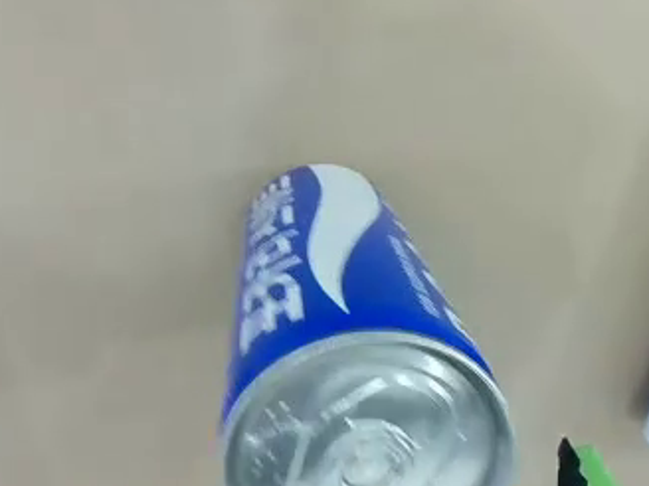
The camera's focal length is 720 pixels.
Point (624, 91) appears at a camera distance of 233mm.
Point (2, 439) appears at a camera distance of 258mm.
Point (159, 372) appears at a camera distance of 254mm.
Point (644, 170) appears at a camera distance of 243mm.
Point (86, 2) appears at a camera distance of 212mm.
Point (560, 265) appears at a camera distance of 252mm.
